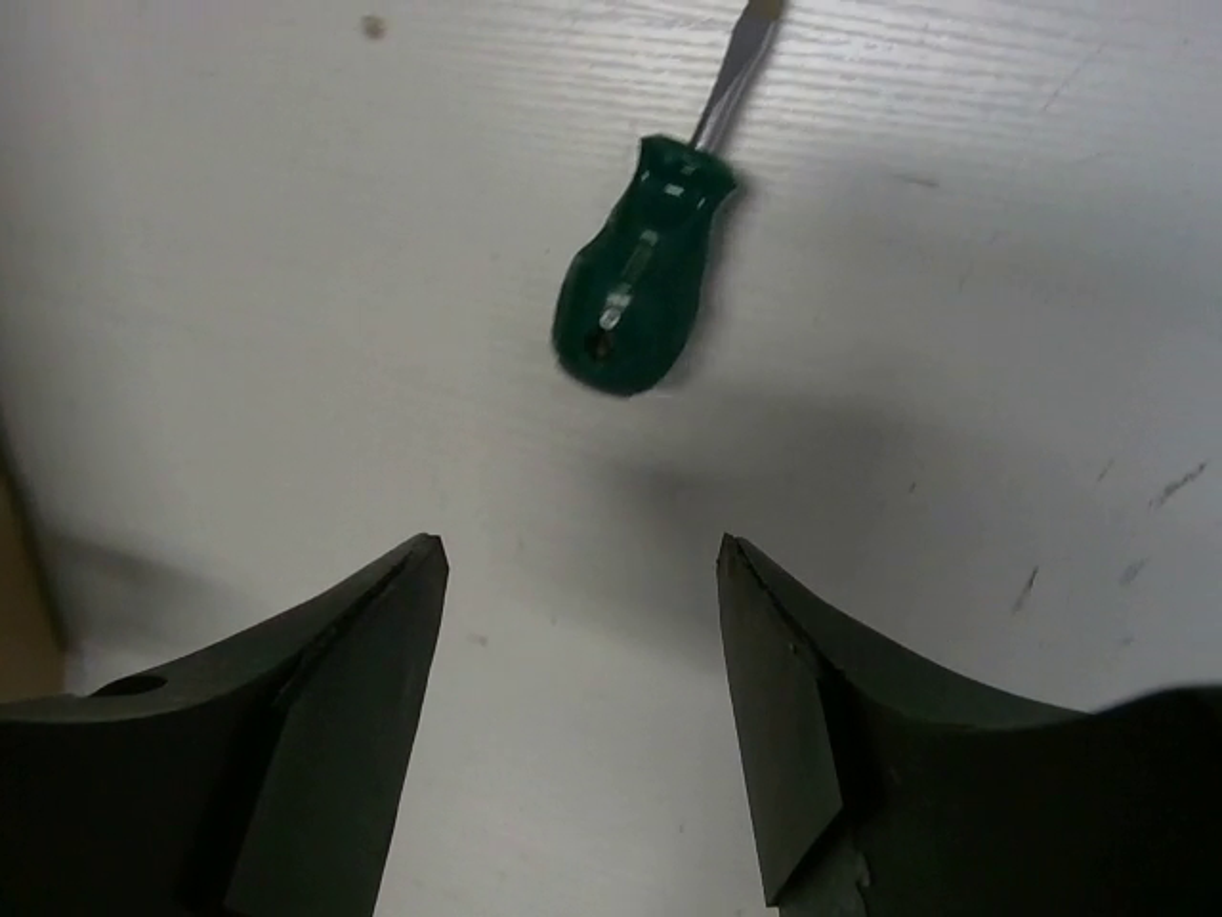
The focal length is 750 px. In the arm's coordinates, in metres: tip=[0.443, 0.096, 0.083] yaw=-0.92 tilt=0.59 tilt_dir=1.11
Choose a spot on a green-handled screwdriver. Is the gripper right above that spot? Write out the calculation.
Green-handled screwdriver: at (631, 295)
Spot straight below the gripper: (662, 439)
Error right in the image ≈ -0.002 m
Error up in the image ≈ 0.045 m
Image right, in the arm's axes = (cos(yaw), sin(yaw)) = (cos(-0.92), sin(-0.92)) = (0.606, -0.796)
Image up, in the arm's axes = (-sin(yaw), cos(yaw)) = (0.796, 0.606)
Move = error right × image right + error up × image up = -0.002 × (0.606, -0.796) + 0.045 × (0.796, 0.606) = (0.035, 0.029) m
Goal = tip + move = (0.443, 0.096) + (0.035, 0.029) = (0.478, 0.125) m
Distance to move = √(0.035² + 0.029²) = 0.045 m
Lined up (within 0.02 m)? 0.045 ≥ 0.02, so no
